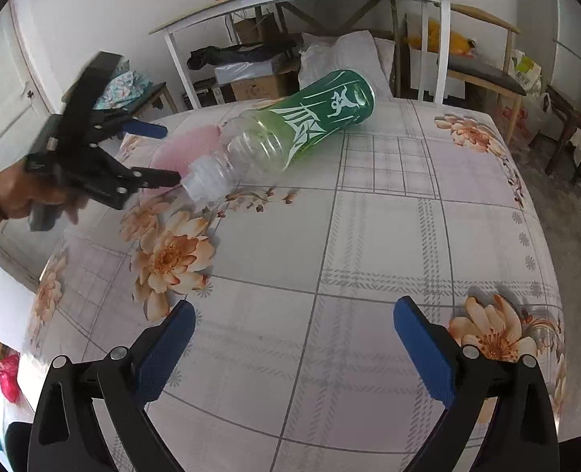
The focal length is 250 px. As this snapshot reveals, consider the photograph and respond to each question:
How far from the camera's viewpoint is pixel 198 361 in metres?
0.14

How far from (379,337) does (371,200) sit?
113 mm

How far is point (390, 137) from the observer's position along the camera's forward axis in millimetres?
247

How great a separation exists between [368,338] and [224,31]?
2.50m

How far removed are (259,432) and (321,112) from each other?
257 mm

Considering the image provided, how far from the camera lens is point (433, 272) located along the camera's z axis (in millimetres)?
152

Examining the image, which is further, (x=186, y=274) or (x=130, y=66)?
(x=130, y=66)

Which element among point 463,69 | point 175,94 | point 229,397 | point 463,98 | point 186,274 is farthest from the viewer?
point 175,94

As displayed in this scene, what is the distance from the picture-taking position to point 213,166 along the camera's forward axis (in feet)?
0.61

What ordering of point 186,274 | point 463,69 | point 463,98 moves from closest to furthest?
point 186,274, point 463,69, point 463,98

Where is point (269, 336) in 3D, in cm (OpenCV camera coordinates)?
(-1.4, 6.5, 14.8)

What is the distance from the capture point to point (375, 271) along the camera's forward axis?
161mm

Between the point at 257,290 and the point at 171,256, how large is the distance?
90 mm

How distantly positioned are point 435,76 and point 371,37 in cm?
40.6

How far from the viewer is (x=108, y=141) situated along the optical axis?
103.8cm

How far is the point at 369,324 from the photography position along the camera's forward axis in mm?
141

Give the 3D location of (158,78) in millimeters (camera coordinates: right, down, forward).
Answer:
(-875, -1037, 1202)

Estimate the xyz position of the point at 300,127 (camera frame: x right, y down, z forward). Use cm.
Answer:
(0.9, -9.5, 20.1)

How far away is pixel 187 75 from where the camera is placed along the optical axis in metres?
0.89

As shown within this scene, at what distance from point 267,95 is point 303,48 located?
30.0 cm

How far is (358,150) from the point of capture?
0.789 feet

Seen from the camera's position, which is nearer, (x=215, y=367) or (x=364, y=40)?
(x=215, y=367)

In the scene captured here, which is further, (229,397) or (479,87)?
(479,87)
